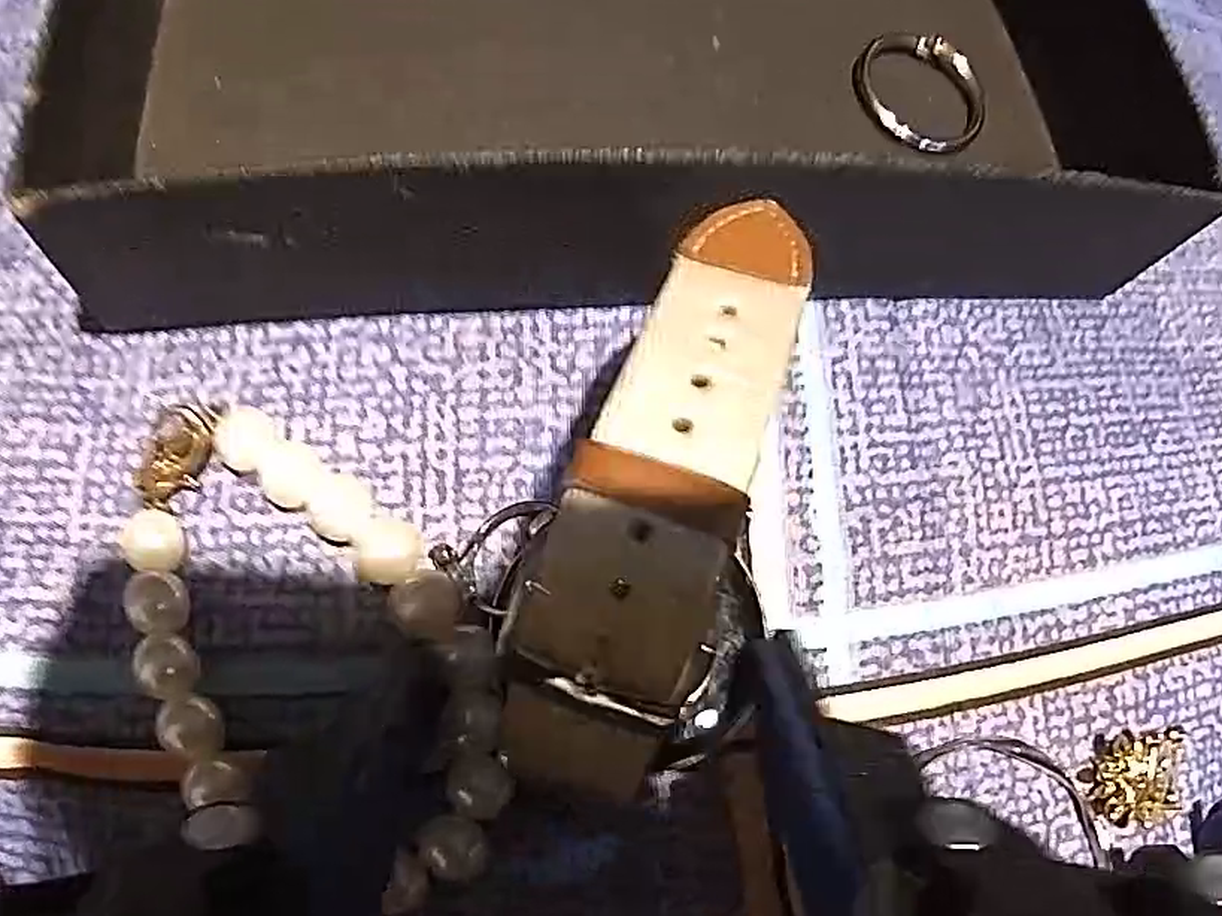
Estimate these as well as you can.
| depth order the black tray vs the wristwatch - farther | black tray |
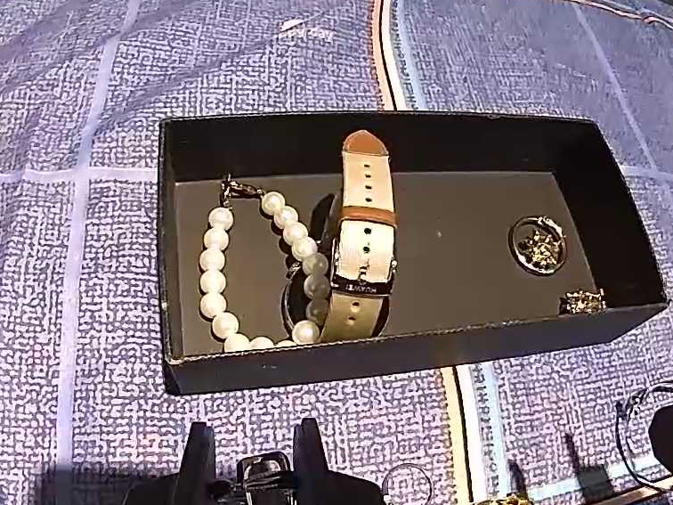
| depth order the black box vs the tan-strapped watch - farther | black box |
